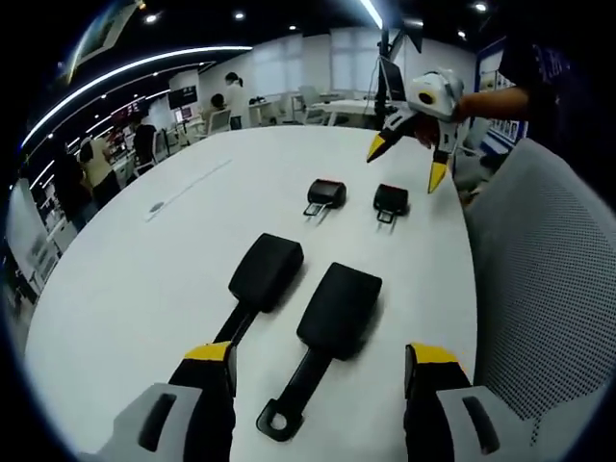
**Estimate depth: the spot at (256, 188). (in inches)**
~14in

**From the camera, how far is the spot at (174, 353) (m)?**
~0.15m

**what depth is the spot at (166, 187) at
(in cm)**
~43cm

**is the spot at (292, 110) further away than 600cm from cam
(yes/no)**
No

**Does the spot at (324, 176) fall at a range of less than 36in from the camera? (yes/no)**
Yes

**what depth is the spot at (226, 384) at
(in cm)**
~7cm

